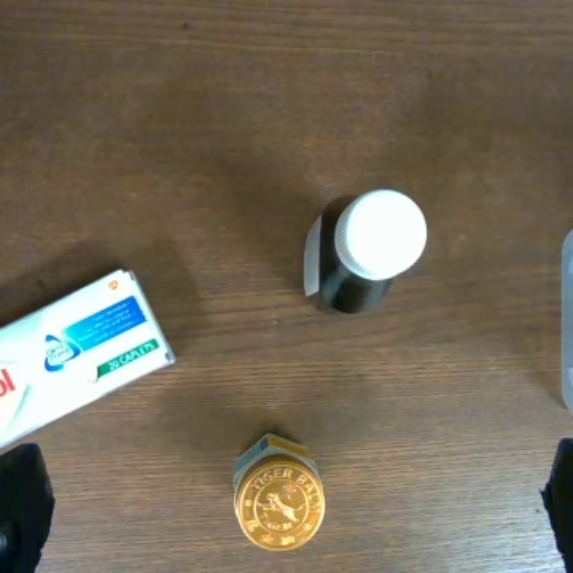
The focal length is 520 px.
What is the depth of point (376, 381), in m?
0.287
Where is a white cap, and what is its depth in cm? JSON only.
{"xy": [382, 223], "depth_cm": 17.9}
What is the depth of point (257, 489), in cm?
22.4
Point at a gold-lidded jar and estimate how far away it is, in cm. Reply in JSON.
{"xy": [279, 487], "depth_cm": 22.5}
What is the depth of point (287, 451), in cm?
24.9
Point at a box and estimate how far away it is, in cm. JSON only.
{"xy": [77, 349], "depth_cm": 24.2}
